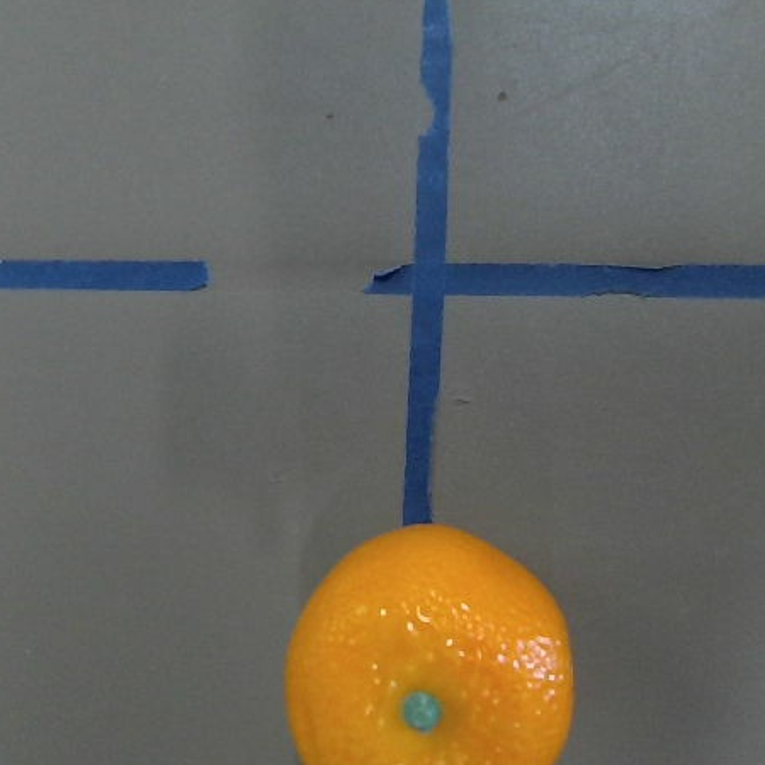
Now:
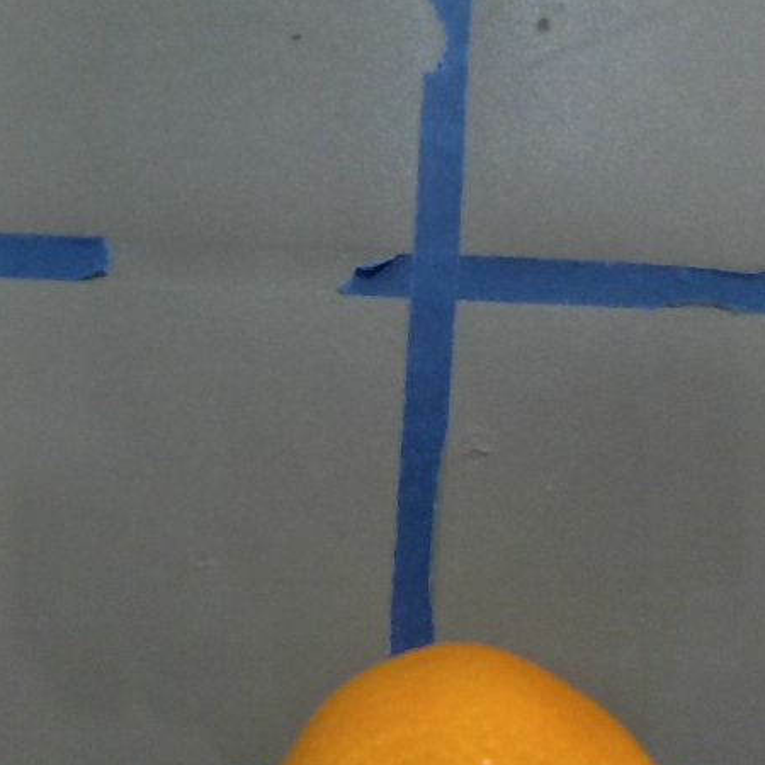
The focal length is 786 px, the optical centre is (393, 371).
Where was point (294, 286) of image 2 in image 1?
[332, 289]
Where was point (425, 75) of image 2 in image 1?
[420, 138]
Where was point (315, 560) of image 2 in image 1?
[351, 477]
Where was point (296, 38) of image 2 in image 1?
[330, 116]
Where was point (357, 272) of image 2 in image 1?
[375, 278]
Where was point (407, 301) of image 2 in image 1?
[410, 297]
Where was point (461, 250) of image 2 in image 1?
[447, 260]
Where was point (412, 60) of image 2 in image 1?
[410, 127]
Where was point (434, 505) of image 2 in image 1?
[431, 438]
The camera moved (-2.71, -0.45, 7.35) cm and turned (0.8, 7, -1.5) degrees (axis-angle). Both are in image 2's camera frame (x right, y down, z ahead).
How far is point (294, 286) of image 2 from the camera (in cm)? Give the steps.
In image 1: (332, 289)
Lens distortion: small
With the camera's turn undone = (332, 289) rotated by (-0.8, -7, 1.5) degrees = (236, 296)
Disparity in x = 236 - 294 = -58 px
Pixels from centre = 236 - 393 = -157 px
Depth = (focal length * move right - pixels from centre * move ahead) / disparity = (786 * (-2.71) - (-157) * 7.35) / (-58) = (-2130.06 - (-1153.95)) / (-58) = -976.11 / (-58) = 16.8 cm
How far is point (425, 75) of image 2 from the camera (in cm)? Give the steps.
In image 1: (420, 138)
Lens distortion: small
With the camera's turn undone = (420, 138) rotated by (-0.8, -7, 1.5) degrees = (330, 149)
Disparity in x = 330 - 425 = -95 px
Pixels from centre = 330 - 393 = -63 px
Depth = (focal length * move right - pixels from centre * move ahead) / disparity = (786 * (-2.71) - (-63) * 7.35) / (-95) = (-2130.06 - (-463.05)) / (-95) = -1667.01 / (-95) = 17.5 cm
